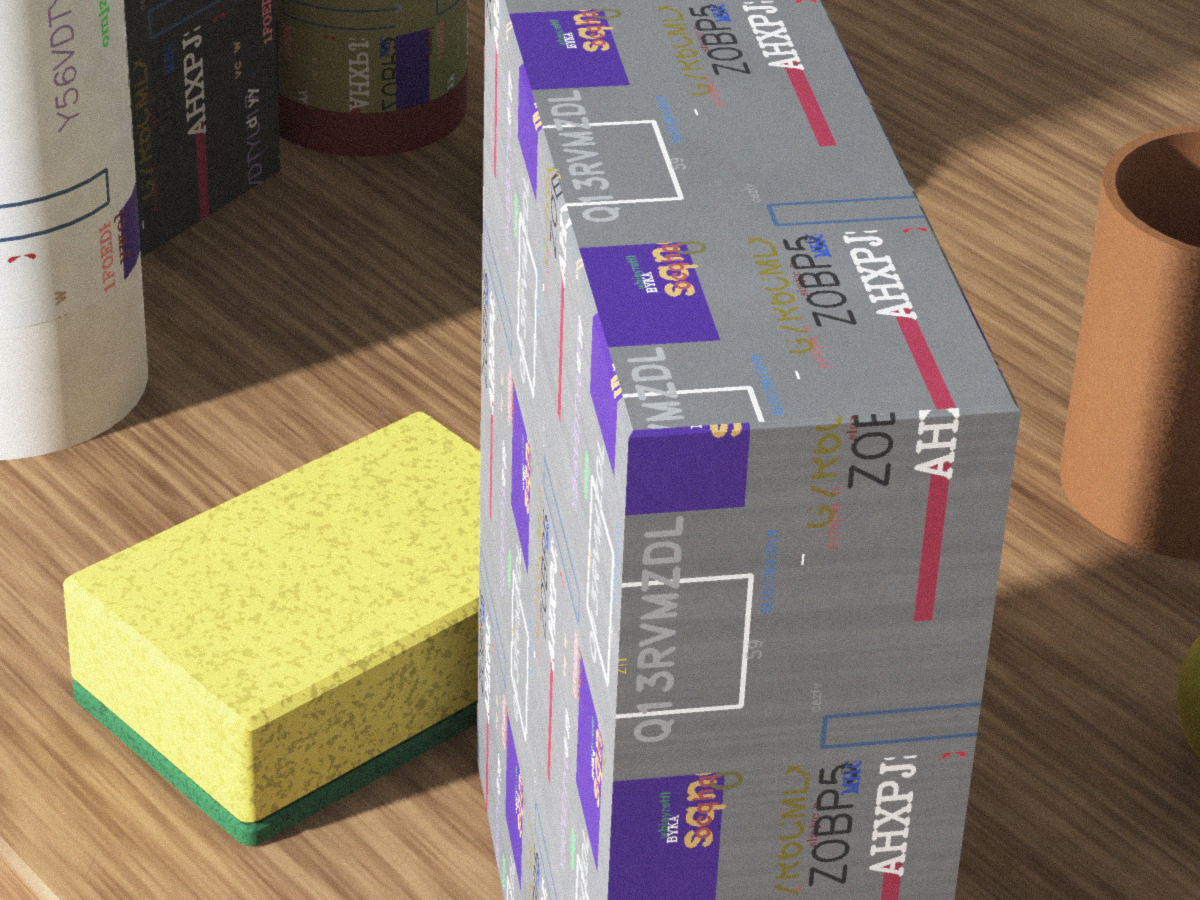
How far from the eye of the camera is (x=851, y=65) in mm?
535

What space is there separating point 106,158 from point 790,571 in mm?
338

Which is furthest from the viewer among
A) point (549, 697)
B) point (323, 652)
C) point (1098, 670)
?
point (1098, 670)

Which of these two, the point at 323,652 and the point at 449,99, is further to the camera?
the point at 449,99

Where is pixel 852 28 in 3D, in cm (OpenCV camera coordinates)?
(8.3, -13.8, 98.8)

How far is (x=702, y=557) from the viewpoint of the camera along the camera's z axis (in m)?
0.46

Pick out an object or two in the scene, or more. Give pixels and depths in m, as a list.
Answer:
- sponge (294, 630): 0.666 m

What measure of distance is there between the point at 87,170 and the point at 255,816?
0.18 m

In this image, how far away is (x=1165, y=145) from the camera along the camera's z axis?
756 mm

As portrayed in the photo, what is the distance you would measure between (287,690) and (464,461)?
0.306ft

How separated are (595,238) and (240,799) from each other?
21.5cm

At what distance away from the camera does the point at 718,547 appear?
0.46 m

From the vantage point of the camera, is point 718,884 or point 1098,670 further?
point 1098,670

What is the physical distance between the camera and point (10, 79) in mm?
715

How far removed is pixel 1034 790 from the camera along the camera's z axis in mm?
684

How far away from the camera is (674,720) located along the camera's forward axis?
474 mm

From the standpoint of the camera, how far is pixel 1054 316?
848 millimetres

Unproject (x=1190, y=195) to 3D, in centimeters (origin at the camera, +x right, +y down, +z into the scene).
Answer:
(15.1, -6.5, 76.8)
